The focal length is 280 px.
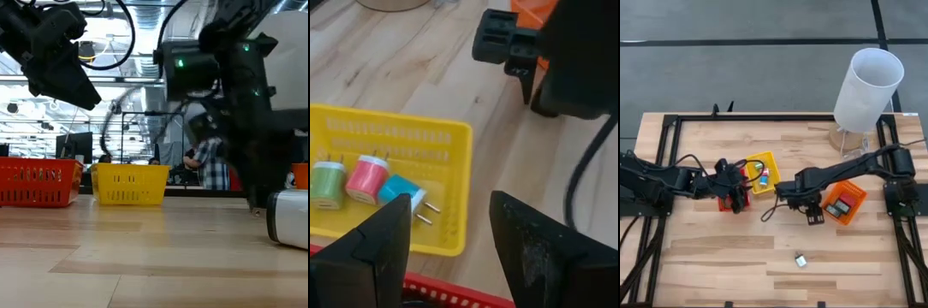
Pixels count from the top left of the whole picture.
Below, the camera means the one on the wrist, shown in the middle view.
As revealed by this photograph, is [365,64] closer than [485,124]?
No

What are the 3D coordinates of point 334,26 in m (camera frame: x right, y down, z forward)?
(-0.192, -0.191, 0.390)

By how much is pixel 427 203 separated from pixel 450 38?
0.260m

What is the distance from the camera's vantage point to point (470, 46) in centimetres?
39.4

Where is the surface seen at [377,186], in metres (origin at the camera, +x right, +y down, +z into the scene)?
(-0.075, 0.028, 0.232)

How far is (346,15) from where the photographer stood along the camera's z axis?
0.407 m

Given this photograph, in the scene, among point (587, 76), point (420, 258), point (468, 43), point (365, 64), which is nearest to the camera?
point (587, 76)

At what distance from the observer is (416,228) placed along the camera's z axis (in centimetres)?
23.9

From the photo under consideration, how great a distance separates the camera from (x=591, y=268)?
0.180 ft

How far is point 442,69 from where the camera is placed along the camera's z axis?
1.187 feet

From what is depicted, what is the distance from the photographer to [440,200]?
0.848ft

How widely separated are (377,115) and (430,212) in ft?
0.324

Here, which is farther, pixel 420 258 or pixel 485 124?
pixel 485 124

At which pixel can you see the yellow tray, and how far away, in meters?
(429,161), 0.275 meters

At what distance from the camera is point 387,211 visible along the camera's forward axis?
84 millimetres

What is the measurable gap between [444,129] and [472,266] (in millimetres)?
119

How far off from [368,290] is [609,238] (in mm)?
261

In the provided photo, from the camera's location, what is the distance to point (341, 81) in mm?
330
